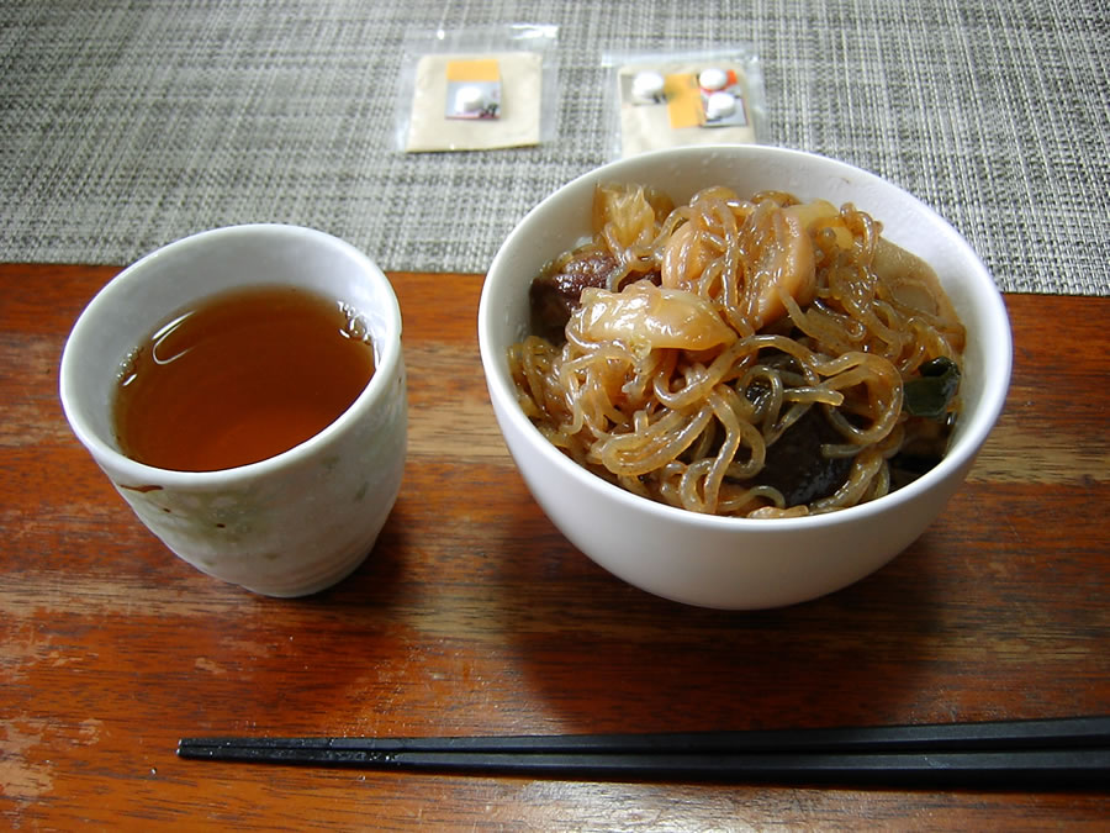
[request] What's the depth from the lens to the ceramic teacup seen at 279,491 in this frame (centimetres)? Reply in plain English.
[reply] Relative to the camera, the ceramic teacup seen at 279,491 sits at a depth of 31.8 centimetres.
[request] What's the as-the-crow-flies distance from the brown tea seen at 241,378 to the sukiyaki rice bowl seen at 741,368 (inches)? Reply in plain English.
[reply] The 3D distance between the brown tea seen at 241,378 and the sukiyaki rice bowl seen at 741,368 comes to 5.1 inches.
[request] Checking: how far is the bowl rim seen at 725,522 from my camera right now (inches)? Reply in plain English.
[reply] From the lens, the bowl rim seen at 725,522 is about 11.8 inches away.
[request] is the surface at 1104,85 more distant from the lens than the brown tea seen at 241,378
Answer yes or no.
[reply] yes
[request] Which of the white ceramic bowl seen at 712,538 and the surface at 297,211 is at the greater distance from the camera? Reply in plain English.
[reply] Depth comparison of the white ceramic bowl seen at 712,538 and the surface at 297,211: the farther is the surface at 297,211.
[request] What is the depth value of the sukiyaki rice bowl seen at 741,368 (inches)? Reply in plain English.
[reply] From the lens, the sukiyaki rice bowl seen at 741,368 is about 13.0 inches away.
